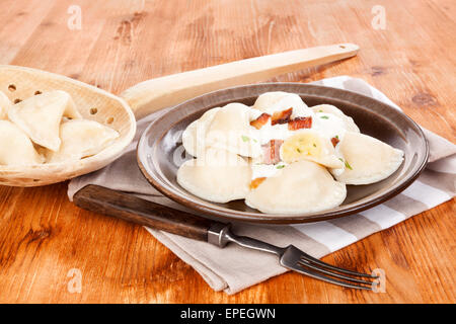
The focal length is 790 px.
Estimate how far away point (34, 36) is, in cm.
90.1
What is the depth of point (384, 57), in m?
0.797
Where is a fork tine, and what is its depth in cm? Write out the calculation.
Position in the image: (329, 278)
Edge pixels: (292, 268), (371, 290)
Apparent span = sqrt((371 - 292)^2 + (290 - 268)^2) = 82 px
True span ≈ 4.9 cm
Depth = focal length * true span / apparent span = 790 * 4.9 / 82 = 47.2 cm
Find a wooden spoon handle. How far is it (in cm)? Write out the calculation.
Position in the image: (226, 76)
Edge pixels: (127, 100), (356, 46)
Apparent span = sqrt((356 - 127)^2 + (100 - 46)^2) = 235 px
True span ≈ 20.5 cm
Depth = focal length * true span / apparent span = 790 * 20.5 / 235 = 68.9 cm
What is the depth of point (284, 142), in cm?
54.0
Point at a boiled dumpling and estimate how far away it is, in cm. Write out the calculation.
Position in the image: (298, 190)
Edge pixels: (246, 196), (345, 185)
Apparent span = sqrt((345 - 246)^2 + (196 - 185)^2) = 100 px
True span ≈ 6.4 cm
Depth = focal length * true span / apparent span = 790 * 6.4 / 100 = 50.6 cm
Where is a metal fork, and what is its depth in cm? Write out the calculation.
Position in the image: (210, 233)
Edge pixels: (76, 193), (371, 285)
Apparent span = sqrt((371 - 76)^2 + (285 - 193)^2) = 309 px
True span ≈ 19.8 cm
Depth = focal length * true span / apparent span = 790 * 19.8 / 309 = 50.6 cm
